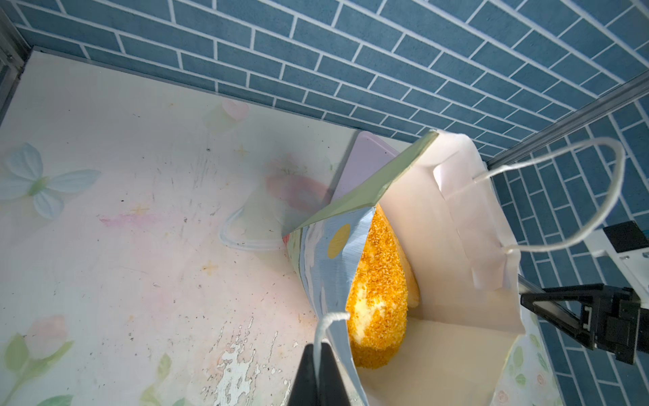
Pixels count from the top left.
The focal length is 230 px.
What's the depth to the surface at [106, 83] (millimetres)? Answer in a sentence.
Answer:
It's about 411 millimetres away.
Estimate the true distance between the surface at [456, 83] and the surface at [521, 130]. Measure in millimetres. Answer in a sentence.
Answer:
I get 335 millimetres.
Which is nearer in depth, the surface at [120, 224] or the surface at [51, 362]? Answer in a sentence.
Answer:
Pretty sure it's the surface at [51, 362].
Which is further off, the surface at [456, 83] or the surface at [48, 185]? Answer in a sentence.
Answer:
The surface at [456, 83], it's more distant.
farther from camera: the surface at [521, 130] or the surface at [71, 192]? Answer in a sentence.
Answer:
The surface at [521, 130] is further away.
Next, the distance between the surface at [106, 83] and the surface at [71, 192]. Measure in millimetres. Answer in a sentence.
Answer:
The distance is about 202 millimetres.
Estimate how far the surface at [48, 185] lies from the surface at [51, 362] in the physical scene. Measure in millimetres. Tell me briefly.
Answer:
Estimated: 229 millimetres.
